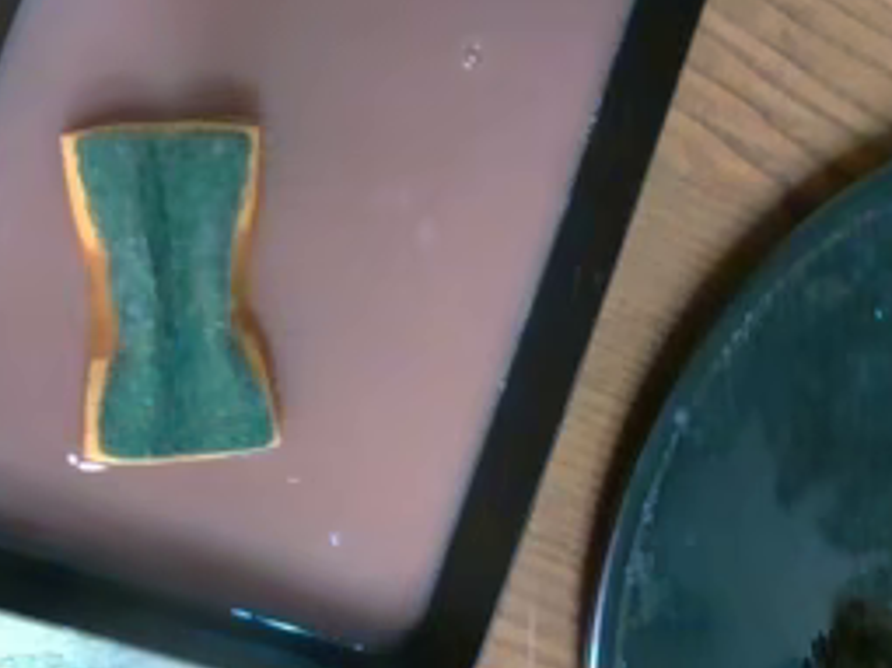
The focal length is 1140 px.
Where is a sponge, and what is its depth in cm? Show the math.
Location: (159, 176)
Edges: (161, 125), (181, 460)
Size in the image = √((181 - 161)² + (460 - 125)²) = 336 px
Physical size ≈ 9.1 cm
Depth = focal length × physical size / size in the image = 1140 × 9.1 / 336 = 30.9 cm
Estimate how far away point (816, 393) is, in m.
0.379
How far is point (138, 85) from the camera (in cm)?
32.7
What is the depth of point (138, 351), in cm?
30.6
